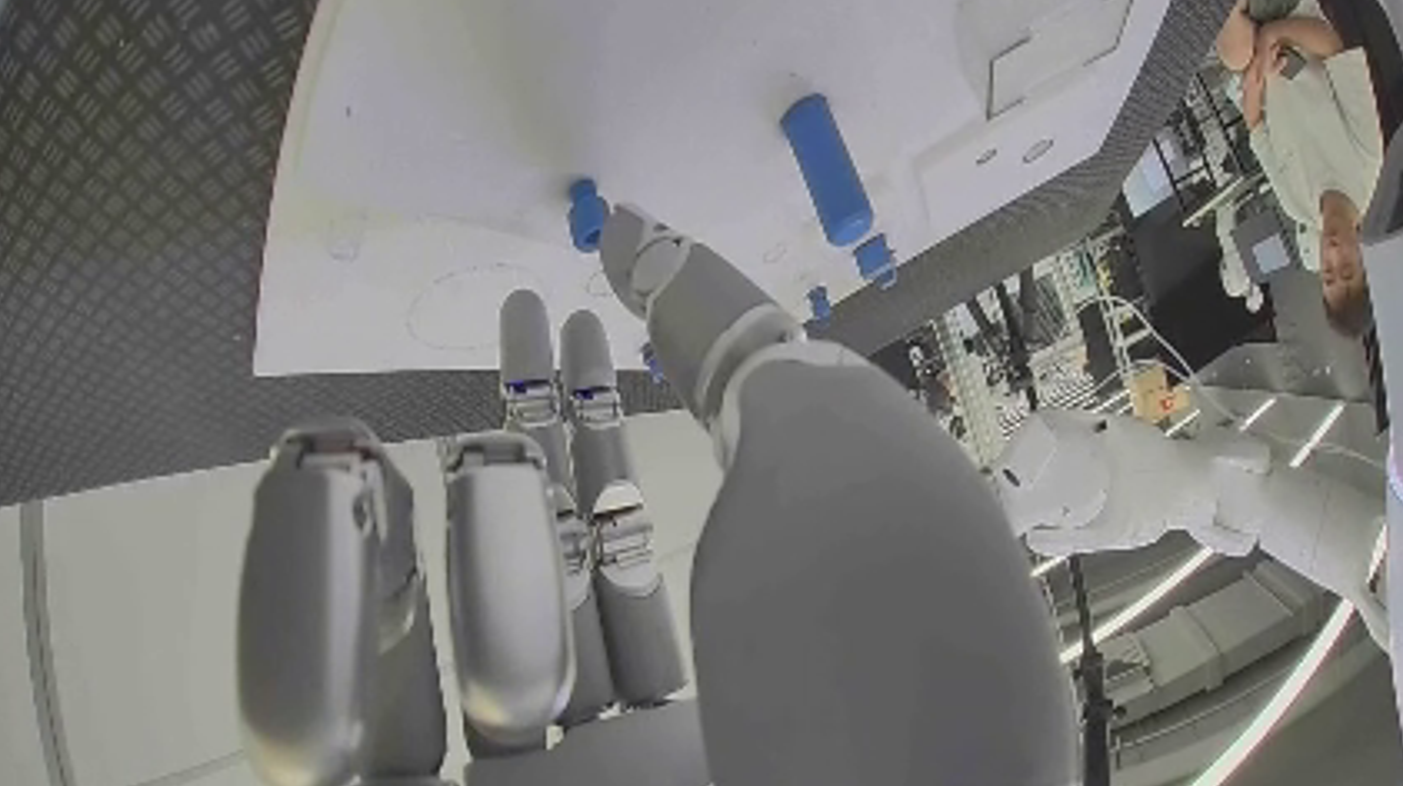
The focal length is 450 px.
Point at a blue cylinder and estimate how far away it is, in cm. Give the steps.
Location: (844, 214)
Opposite edges: (797, 100), (856, 238)
Size in pixels = √((856 − 797)² + (238 − 100)²) = 150 px
Real size ≈ 4.3 cm
Distance from the camera = focal length × real size ÷ size in pixels = 450 × 4.3 ÷ 150 = 12.9 cm
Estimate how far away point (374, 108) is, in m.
0.08
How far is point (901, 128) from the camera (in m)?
0.17
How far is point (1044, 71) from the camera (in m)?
0.12
